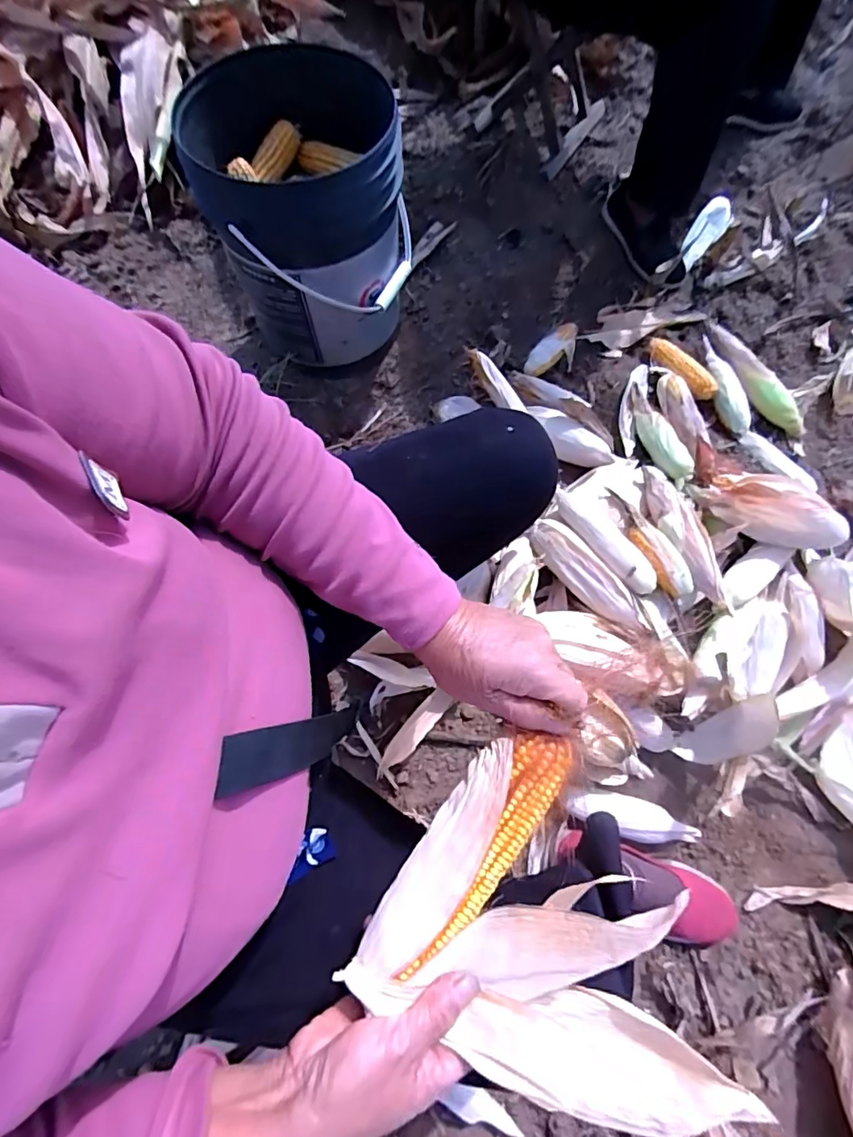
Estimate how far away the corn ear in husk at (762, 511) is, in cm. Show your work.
Edge pixels: (693, 494), (849, 526)
Real span ~ 26.1 cm
Span in the image = sqrt((849 - 693)**2 + (526 - 494)**2) = 159 px
Focal length ~ 510 px
Depth = focal length * real span / span in the image = 510 * 26.1 / 159 = 83.7 cm
